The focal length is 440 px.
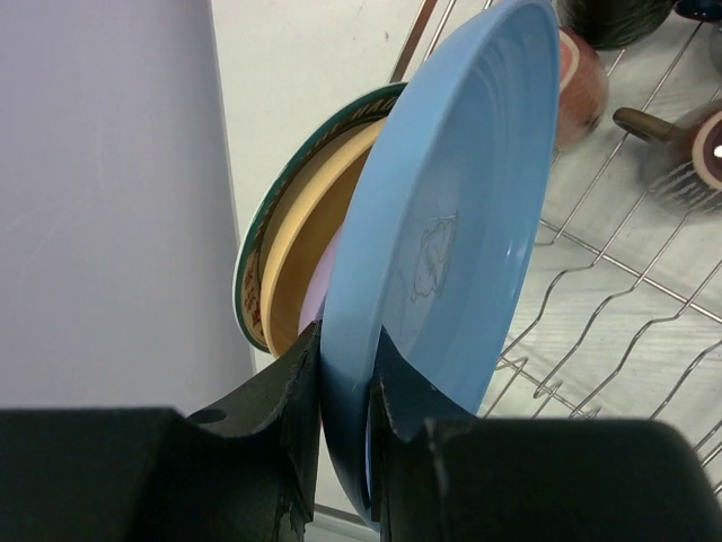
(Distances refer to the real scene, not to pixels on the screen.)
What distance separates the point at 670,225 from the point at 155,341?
1.539 feet

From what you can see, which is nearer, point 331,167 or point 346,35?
point 331,167

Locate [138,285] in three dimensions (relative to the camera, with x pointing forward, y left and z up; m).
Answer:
(0.439, 0.231, -0.011)

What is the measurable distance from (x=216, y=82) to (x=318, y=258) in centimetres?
39.6

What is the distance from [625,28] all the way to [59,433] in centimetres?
32.1

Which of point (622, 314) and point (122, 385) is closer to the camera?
point (622, 314)

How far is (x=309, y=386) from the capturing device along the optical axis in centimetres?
9.1

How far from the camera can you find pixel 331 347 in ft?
0.331

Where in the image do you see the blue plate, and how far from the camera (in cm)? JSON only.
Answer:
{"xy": [451, 226], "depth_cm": 19.3}

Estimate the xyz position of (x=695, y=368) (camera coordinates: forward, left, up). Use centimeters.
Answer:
(30.9, -23.3, -6.7)

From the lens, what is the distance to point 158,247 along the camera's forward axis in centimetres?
45.9

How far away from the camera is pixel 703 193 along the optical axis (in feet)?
0.690

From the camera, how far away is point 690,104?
11.32 inches

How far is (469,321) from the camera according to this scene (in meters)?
0.238

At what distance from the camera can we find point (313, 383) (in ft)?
0.317

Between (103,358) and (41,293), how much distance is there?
8.1 centimetres

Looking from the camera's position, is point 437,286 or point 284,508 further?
point 437,286

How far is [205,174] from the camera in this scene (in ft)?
1.673
